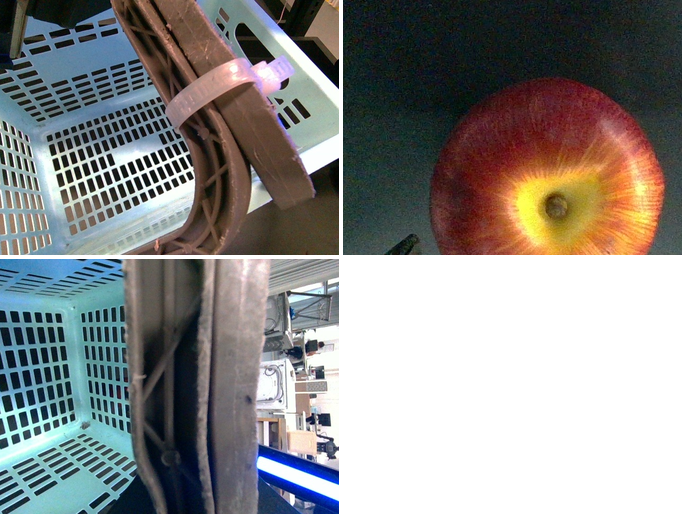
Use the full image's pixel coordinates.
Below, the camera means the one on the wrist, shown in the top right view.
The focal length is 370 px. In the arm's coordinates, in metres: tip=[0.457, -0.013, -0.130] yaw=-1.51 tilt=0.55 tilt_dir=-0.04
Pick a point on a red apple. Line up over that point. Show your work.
Red apple: at (548, 196)
Going straight down, the gripper lands at: (570, 250)
Error right in the picture ~ -0.006 m
Error up in the picture ~ 0.015 m
Picture right, in the arm's axes = (cos(yaw), sin(yaw)) = (cos(-1.51), sin(-1.51)) = (0.061, -0.998)
Picture up, in the arm's axes = (-sin(yaw), cos(yaw)) = (0.998, 0.061)
Move = error right * picture right + error up * picture up = -0.006 * (0.061, -0.998) + 0.015 * (0.998, 0.061) = (0.015, 0.007) m
New position = tip + move = (0.457, -0.013) + (0.015, 0.007) = (0.472, -0.006) m
Distance to move = sqrt(0.015**2 + 0.007**2) = 0.017 m
Lined up before the move (within 0.02 m)? 0.017 < 0.02, so yes
